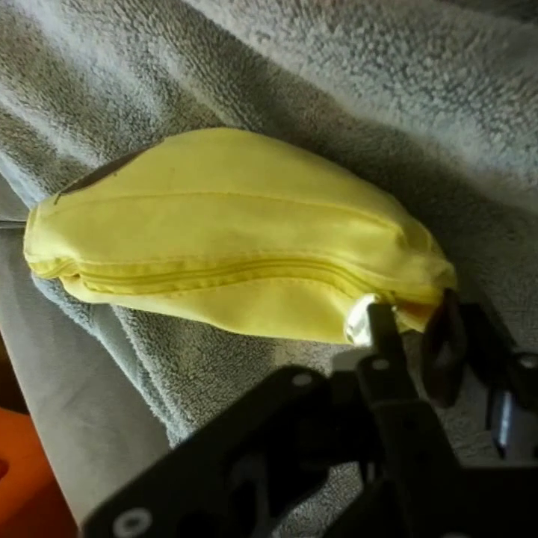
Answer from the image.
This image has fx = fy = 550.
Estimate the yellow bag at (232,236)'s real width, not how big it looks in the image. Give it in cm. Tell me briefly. The true width of the yellow bag at (232,236) is 7.4 cm.
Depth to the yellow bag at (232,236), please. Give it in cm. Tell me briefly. The range from the camera to the yellow bag at (232,236) is 19.1 cm.
